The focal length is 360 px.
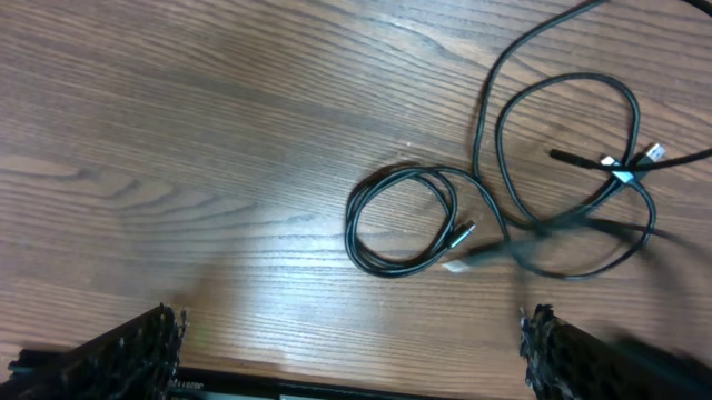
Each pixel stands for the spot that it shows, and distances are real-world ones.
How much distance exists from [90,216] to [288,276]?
0.563ft

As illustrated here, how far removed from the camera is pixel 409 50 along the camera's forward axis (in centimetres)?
26.0

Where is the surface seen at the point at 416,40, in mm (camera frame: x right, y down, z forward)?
(42, -114, 257)

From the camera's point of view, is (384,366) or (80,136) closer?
(80,136)

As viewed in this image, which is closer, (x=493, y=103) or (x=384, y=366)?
(x=493, y=103)

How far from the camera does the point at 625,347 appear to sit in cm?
41.3

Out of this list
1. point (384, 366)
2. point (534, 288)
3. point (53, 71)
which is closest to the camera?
point (53, 71)

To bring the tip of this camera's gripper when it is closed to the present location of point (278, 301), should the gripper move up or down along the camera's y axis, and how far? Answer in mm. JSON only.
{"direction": "down", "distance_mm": 64}

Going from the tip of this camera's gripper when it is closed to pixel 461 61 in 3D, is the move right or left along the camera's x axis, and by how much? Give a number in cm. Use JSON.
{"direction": "right", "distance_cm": 7.7}

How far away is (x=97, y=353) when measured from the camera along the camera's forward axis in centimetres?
6.8

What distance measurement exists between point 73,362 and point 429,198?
27.4 cm

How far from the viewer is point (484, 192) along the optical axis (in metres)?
0.307

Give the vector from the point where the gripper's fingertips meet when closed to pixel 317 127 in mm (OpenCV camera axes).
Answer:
(-29, -90, 183)

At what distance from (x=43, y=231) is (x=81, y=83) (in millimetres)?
136

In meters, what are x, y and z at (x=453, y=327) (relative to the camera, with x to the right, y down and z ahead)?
(0.101, 0.133, 0.379)

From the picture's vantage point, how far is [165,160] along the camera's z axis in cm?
28.0

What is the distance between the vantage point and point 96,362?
67 mm

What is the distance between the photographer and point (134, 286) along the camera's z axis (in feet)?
1.076

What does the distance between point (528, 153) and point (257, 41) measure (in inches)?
9.05

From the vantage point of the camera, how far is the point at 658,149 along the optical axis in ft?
0.996

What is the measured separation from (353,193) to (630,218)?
26.2 centimetres

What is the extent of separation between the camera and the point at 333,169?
294mm

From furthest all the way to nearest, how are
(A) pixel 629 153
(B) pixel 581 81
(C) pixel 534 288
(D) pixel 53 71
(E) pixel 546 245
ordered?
(C) pixel 534 288, (E) pixel 546 245, (A) pixel 629 153, (B) pixel 581 81, (D) pixel 53 71

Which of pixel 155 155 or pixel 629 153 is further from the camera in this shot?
pixel 629 153

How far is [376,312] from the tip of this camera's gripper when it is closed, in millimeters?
280

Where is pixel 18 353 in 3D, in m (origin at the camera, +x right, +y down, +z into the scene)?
(-0.332, 0.151, 0.352)

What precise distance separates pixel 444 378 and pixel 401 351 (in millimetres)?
71
